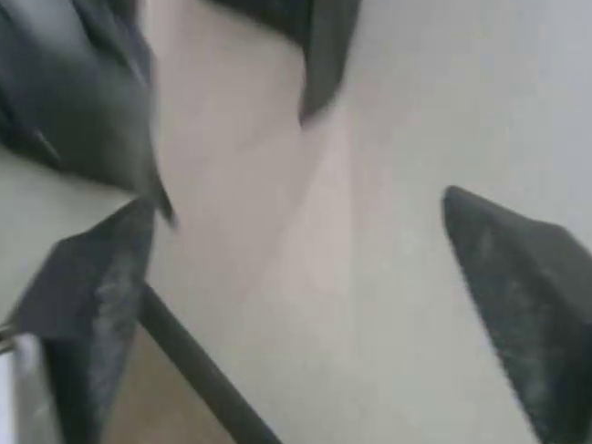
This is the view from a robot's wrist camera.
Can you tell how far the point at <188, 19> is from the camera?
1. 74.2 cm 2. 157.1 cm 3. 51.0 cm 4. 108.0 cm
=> 3. 51.0 cm
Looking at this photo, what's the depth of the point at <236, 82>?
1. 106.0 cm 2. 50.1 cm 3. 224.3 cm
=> 2. 50.1 cm
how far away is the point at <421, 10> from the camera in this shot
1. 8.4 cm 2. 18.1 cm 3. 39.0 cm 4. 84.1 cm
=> 3. 39.0 cm
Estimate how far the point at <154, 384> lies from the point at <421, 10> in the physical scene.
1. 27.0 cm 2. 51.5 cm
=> 2. 51.5 cm
